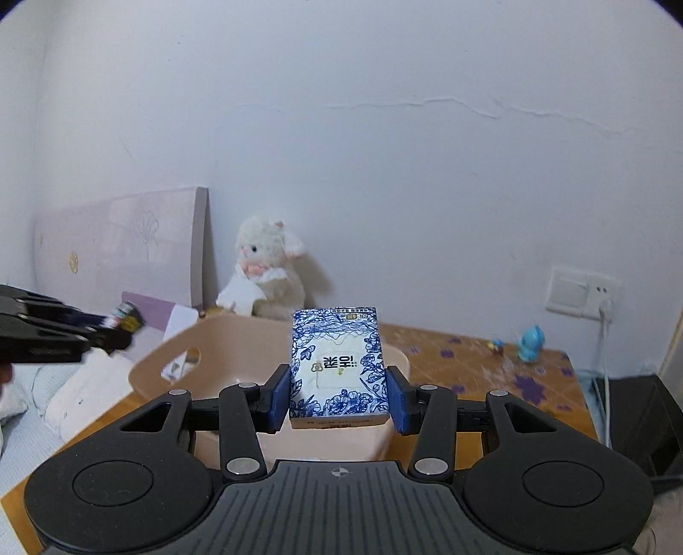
From the image, the width of the blue-white floral tissue pack is estimated at 4.0 cm.
Between the blue-white floral tissue pack and the beige plastic tub, the one that lies farther from the camera is the beige plastic tub.
The z-distance from the camera to the small blue figurine at [532, 342] is 51.6 cm.
